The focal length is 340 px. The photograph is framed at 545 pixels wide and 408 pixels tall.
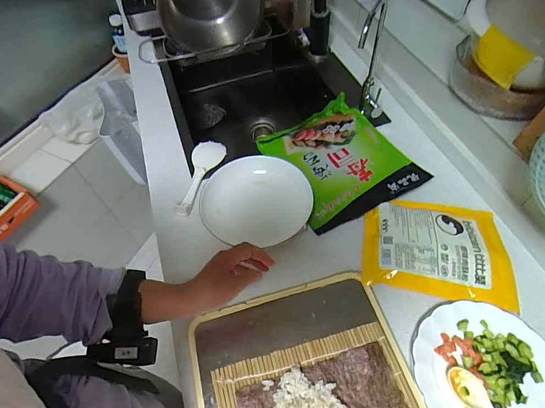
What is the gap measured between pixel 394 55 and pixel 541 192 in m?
0.516

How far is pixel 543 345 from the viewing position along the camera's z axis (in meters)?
0.465

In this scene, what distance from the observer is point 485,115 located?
594 millimetres

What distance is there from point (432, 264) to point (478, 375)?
0.156 meters

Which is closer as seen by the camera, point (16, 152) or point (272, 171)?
point (272, 171)

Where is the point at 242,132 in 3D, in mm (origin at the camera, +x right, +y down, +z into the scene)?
(-92, -219, 1034)

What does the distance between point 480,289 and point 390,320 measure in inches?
5.82

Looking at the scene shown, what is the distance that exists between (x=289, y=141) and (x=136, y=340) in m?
0.470

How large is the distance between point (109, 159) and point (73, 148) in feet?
0.362

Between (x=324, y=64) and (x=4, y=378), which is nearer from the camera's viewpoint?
(x=4, y=378)

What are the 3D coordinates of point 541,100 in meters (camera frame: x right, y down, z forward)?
(0.421, -0.163, 0.527)

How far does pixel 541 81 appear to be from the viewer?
19.70 inches

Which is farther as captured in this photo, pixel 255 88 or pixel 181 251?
pixel 255 88

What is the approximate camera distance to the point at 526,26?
575 millimetres

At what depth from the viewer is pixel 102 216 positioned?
1.192 m

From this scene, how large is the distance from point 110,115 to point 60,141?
25.0cm

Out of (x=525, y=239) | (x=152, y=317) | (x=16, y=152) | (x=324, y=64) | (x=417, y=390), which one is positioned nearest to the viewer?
(x=152, y=317)

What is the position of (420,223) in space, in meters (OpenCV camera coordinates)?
(0.247, 0.033, 0.561)

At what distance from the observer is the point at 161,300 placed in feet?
1.275

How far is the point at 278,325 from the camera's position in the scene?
486mm

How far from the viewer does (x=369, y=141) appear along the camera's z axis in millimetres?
707

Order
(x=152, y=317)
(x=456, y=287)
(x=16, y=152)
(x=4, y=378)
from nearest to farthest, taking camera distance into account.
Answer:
1. (x=4, y=378)
2. (x=152, y=317)
3. (x=456, y=287)
4. (x=16, y=152)

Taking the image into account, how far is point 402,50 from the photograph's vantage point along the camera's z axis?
798mm
